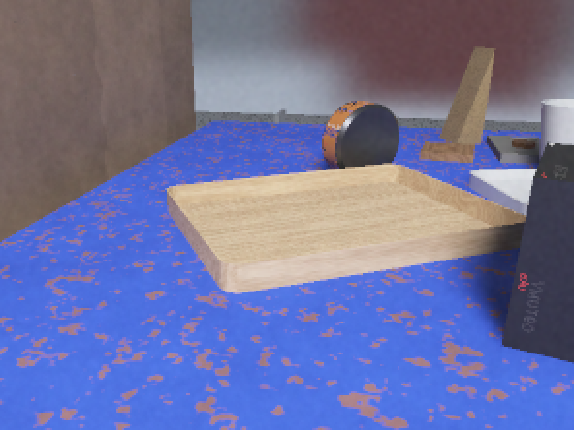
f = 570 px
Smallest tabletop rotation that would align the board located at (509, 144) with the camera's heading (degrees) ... 9
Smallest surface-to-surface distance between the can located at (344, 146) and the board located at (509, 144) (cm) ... 15.7
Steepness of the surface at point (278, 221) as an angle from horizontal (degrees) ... 0
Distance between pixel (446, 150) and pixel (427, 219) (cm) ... 27.4
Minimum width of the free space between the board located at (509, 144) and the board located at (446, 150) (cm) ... 2.3
